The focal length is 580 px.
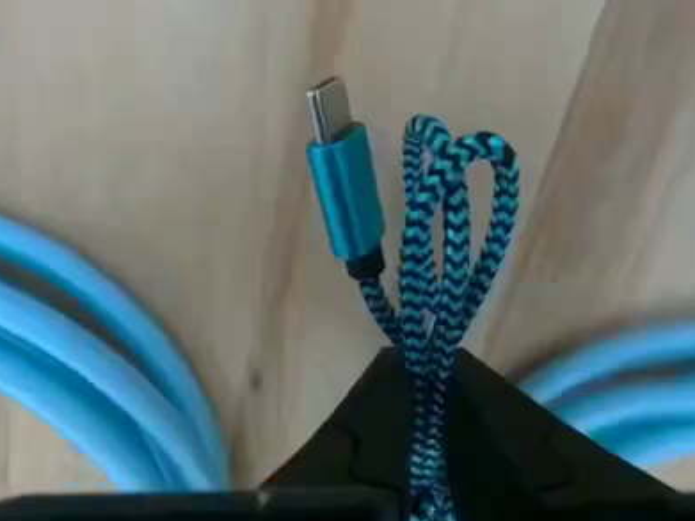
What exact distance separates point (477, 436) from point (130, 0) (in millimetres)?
83

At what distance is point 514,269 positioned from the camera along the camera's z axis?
11.0cm

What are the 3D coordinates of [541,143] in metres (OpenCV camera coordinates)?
(0.034, -0.021, 0.101)

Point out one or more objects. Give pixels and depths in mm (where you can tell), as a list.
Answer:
- blue plug (342,182): 89 mm
- short blue-and-black braided USB cable (450,208)

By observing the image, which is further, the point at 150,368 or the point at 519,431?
the point at 150,368

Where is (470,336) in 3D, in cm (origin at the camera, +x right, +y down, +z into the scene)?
(2.5, 1.5, 11.5)

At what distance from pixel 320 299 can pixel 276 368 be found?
18 mm

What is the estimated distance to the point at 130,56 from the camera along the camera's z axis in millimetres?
94

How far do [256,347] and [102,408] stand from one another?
0.105 feet

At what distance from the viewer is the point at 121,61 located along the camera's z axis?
0.310 ft

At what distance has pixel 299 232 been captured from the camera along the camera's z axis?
0.348ft

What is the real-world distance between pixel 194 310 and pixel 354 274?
0.035 m

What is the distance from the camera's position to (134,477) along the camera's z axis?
116 millimetres

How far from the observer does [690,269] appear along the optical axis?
11.1 cm

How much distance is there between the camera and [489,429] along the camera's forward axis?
2.83 inches

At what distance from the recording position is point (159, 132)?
0.324 feet

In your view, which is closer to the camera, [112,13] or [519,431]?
[519,431]
